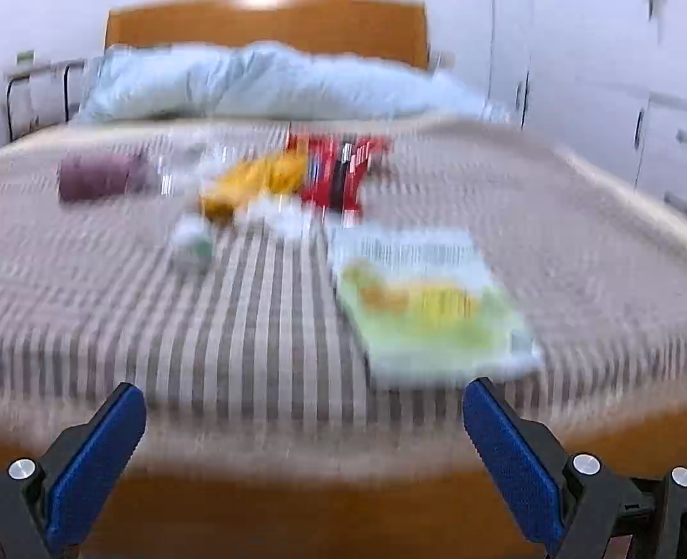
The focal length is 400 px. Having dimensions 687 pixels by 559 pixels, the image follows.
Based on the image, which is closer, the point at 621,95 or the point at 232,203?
the point at 232,203

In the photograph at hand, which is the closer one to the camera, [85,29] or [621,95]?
[621,95]

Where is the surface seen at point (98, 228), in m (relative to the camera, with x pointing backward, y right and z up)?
(-0.310, -0.223, 0.046)

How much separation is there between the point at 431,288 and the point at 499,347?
7.0cm

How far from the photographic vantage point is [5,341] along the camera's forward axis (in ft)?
0.582

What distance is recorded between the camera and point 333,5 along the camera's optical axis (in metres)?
1.708

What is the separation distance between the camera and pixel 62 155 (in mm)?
659

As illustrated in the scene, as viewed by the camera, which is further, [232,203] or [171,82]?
[171,82]

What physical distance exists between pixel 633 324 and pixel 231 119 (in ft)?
3.611

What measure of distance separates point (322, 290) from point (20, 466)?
8.20 inches

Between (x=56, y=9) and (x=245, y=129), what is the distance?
1.930 metres

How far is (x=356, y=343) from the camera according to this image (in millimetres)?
216

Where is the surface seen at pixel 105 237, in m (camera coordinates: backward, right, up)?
(-0.295, -0.204, 0.035)

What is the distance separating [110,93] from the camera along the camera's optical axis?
43.74 inches

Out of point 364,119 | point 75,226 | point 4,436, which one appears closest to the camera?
point 4,436

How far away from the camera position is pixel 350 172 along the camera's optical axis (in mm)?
400

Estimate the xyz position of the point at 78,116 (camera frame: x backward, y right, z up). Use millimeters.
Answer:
(-1186, -1011, 635)

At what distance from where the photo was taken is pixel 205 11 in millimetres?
1629

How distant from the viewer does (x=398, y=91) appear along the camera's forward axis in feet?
3.136

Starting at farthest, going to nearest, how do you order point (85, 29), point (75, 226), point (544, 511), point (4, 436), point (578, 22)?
point (85, 29) → point (578, 22) → point (75, 226) → point (4, 436) → point (544, 511)

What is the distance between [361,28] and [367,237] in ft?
6.370

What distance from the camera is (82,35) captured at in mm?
1563

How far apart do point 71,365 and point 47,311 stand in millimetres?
52
